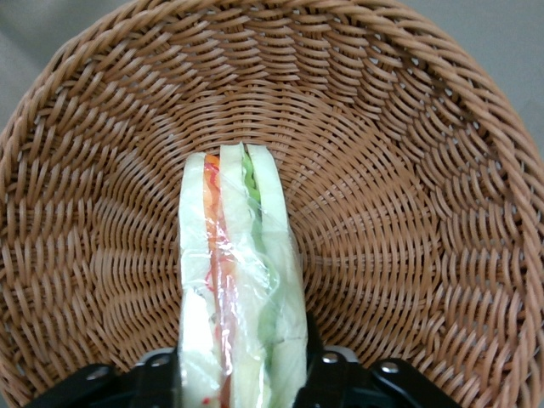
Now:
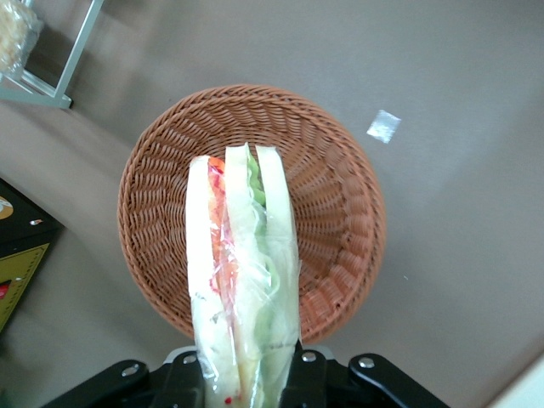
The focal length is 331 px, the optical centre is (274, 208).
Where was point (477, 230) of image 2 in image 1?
out of view
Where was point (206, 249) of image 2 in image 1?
moved
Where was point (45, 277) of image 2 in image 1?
out of view
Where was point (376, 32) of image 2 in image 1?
out of view
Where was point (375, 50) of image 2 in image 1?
out of view
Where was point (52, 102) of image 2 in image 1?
out of view
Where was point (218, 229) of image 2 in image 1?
moved
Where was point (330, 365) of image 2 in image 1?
on the gripper
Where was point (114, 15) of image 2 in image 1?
out of view
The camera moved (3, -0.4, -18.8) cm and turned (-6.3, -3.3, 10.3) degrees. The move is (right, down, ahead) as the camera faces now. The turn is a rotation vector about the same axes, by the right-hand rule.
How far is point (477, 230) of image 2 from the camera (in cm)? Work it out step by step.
In image 1: out of view, so can't triangulate
Estimated depth ≈ 36.8 cm
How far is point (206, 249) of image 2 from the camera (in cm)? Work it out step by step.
In image 1: it moved, so can't triangulate
Estimated depth ≈ 12.5 cm
